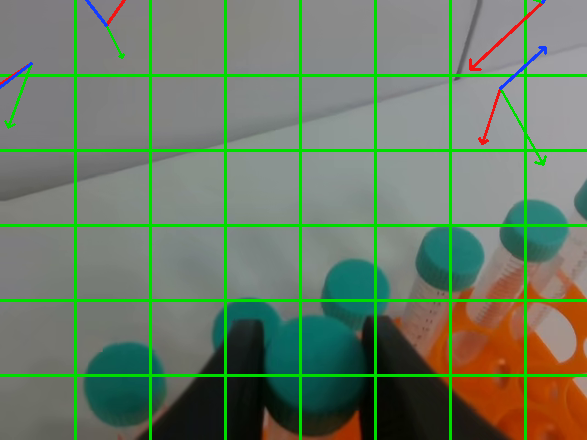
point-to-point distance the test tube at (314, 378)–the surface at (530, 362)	0.173 m
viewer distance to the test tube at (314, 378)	0.103 m
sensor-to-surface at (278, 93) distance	0.390 m
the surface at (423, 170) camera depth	0.381 m
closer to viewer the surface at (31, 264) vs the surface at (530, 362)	the surface at (530, 362)
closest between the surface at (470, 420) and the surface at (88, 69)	the surface at (470, 420)
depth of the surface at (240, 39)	0.347 m
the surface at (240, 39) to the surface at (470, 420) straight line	0.308 m
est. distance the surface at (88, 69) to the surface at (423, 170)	0.220 m
